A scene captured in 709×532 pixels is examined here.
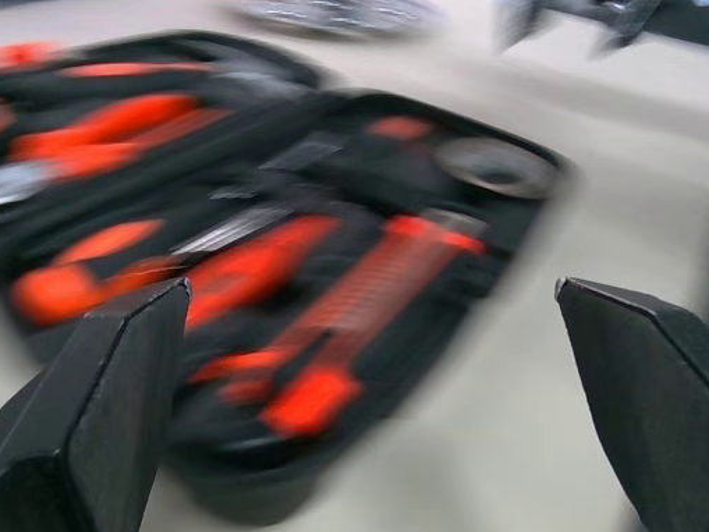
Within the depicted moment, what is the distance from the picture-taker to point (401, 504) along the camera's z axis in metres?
0.153

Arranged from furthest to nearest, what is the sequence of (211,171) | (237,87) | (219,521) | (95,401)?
(237,87) > (211,171) > (219,521) > (95,401)

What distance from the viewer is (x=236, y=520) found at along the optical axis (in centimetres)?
14.2

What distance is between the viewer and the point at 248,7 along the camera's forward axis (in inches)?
20.06

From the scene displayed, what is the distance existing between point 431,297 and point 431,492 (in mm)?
68

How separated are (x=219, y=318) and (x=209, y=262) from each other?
0.031 m

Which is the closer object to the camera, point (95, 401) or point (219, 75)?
point (95, 401)

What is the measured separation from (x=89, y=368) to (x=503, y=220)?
208 millimetres

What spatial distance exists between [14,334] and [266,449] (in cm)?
8.4

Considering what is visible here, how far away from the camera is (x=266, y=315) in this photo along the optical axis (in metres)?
0.191

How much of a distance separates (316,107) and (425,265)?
14.1 cm

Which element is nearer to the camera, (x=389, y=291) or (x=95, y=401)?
(x=95, y=401)

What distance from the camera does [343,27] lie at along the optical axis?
0.499 meters

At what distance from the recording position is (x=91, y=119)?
26.5cm

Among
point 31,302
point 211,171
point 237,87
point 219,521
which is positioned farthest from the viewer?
point 237,87

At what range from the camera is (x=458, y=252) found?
0.223m

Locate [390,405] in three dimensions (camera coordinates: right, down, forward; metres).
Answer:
(0.010, 0.041, 0.162)

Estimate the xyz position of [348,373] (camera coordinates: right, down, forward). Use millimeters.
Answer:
(-2, 33, 167)

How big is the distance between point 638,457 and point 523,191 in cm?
20.3

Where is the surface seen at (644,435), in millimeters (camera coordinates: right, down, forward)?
(40, 24, 78)

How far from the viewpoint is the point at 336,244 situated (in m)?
0.218

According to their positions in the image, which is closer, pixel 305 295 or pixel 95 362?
pixel 95 362

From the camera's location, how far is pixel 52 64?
12.00 inches
